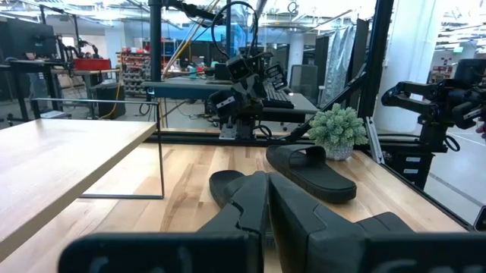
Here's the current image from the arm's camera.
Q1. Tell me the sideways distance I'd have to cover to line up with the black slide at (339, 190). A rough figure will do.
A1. 7 in right.

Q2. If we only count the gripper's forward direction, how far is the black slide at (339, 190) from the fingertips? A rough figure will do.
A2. 13 in.

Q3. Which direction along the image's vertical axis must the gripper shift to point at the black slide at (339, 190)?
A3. Down.

